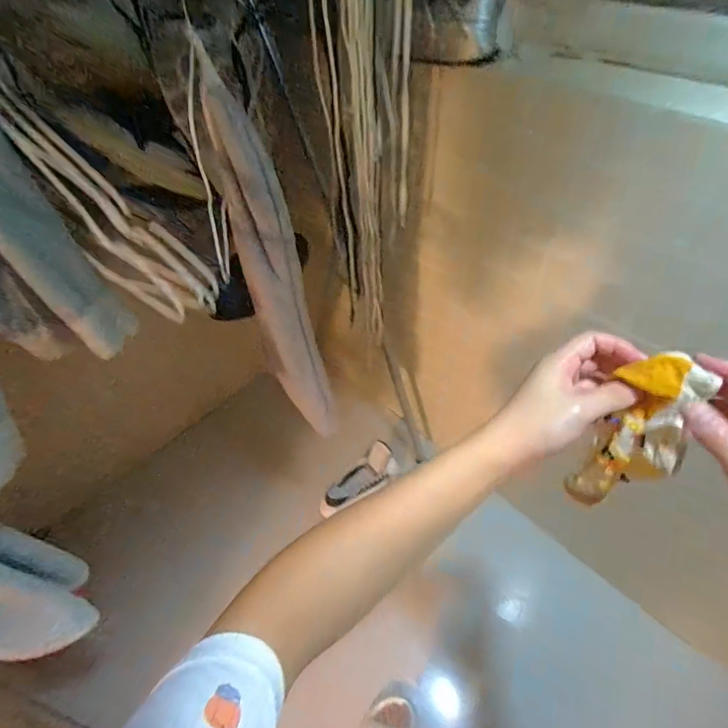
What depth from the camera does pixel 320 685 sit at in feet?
3.498

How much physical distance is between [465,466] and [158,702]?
9.32 inches

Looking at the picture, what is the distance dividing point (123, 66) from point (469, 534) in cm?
126.8

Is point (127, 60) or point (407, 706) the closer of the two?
point (127, 60)

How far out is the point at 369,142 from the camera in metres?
0.603

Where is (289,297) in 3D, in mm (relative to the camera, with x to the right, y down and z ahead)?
(-105, -94, 594)

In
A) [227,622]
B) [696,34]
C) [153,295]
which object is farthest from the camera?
[696,34]

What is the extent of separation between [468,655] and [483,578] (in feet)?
0.605

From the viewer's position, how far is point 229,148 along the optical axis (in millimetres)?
444

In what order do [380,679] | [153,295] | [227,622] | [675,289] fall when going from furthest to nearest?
[380,679] → [675,289] → [153,295] → [227,622]

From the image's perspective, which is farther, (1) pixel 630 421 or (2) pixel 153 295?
(2) pixel 153 295

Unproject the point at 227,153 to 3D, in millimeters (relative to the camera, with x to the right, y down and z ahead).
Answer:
(-145, -224, 447)

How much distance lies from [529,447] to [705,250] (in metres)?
0.437

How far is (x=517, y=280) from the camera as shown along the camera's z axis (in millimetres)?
829

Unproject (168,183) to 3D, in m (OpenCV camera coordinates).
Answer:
(-0.336, -0.310, 0.723)

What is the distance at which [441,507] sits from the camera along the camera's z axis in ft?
1.043

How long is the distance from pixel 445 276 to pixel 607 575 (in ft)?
2.747

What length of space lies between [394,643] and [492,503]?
18.02 inches

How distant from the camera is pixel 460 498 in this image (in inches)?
12.43

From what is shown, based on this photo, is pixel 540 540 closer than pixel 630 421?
No

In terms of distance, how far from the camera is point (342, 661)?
110.0cm

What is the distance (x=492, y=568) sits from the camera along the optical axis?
1.147m

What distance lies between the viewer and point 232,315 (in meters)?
0.852
